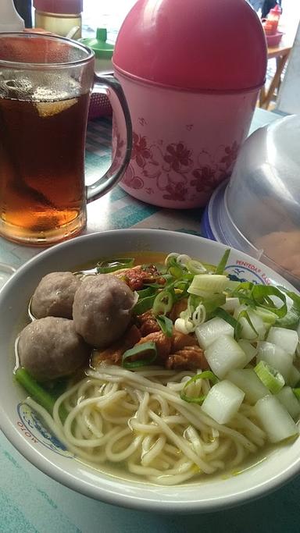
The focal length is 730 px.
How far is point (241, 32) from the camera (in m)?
0.512
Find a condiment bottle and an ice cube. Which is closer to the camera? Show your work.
Condiment bottle: at (101, 51), depth ~ 67.9 cm
Ice cube: at (54, 107), depth ~ 46.5 cm
Comparison: 46.5 < 67.9
Answer: ice cube
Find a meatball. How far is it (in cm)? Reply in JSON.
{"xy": [102, 309], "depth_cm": 40.6}
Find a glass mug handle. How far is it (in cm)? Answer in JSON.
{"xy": [120, 138], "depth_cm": 55.6}
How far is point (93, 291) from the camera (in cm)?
41.2
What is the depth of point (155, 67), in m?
0.515
